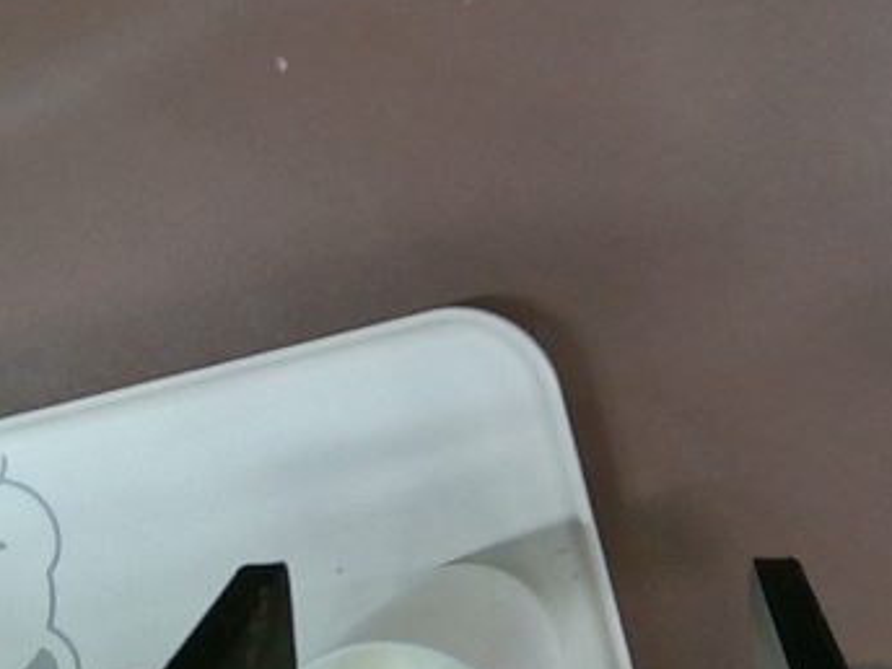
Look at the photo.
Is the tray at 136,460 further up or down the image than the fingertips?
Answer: In the image, the tray at 136,460 appears further up.
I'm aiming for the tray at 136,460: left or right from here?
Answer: Hmm, left.
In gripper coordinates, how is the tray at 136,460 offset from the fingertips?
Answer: Go 13.6 centimeters to the left, 3.6 centimeters down and 16.4 centimeters forward.
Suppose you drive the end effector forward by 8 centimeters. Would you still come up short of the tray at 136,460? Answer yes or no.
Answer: yes
